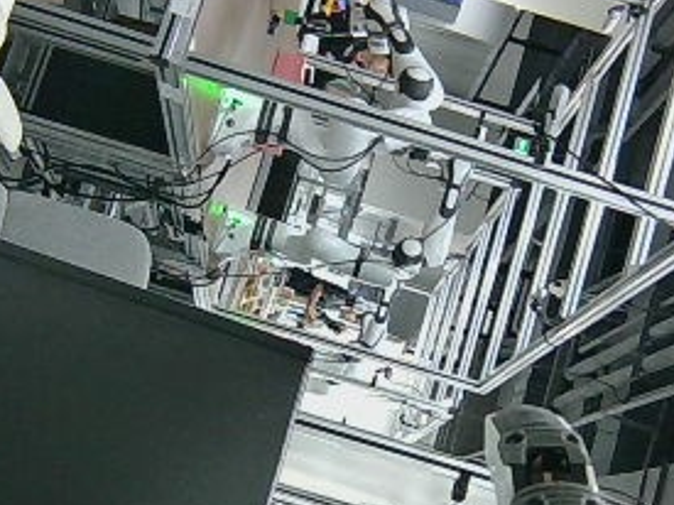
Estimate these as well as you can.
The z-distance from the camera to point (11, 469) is 0.574 m.
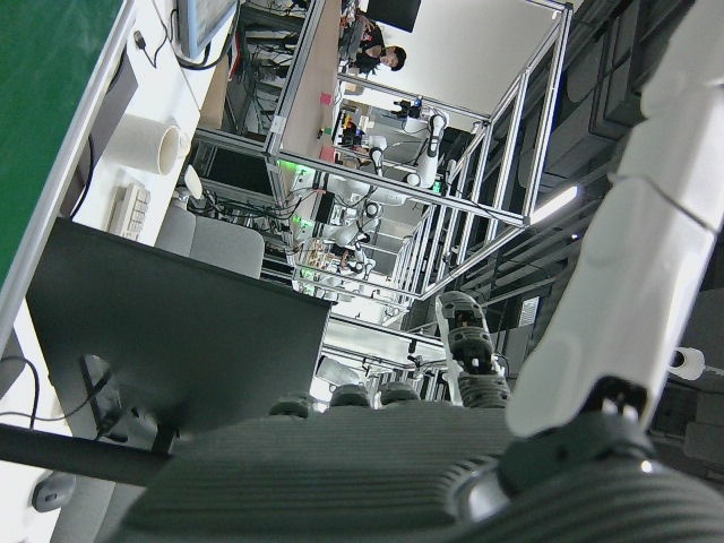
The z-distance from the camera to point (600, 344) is 0.072 m.
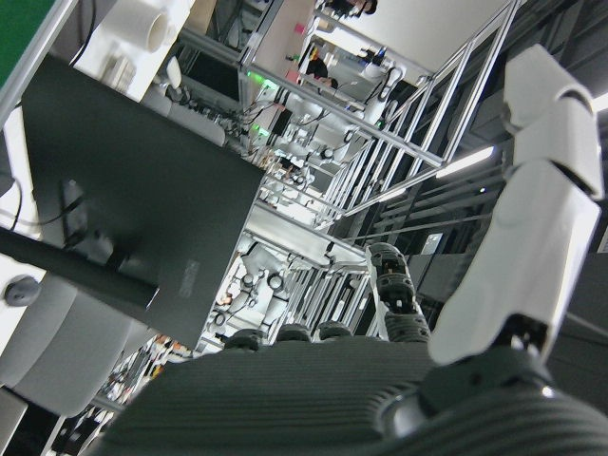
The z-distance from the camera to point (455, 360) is 0.074 m.
